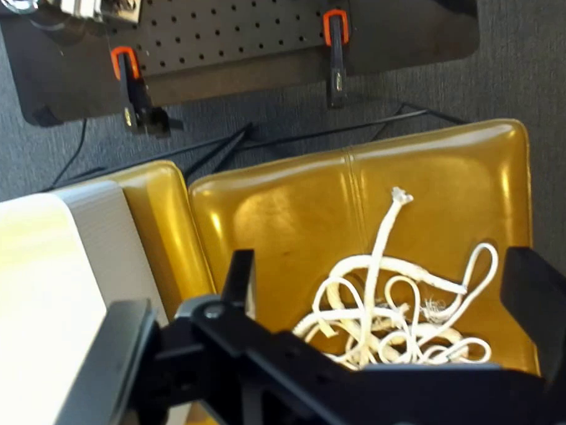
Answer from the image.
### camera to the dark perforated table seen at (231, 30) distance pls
57.4 cm

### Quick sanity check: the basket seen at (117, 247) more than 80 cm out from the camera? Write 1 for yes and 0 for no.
0

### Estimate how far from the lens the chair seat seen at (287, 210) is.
63.6 cm

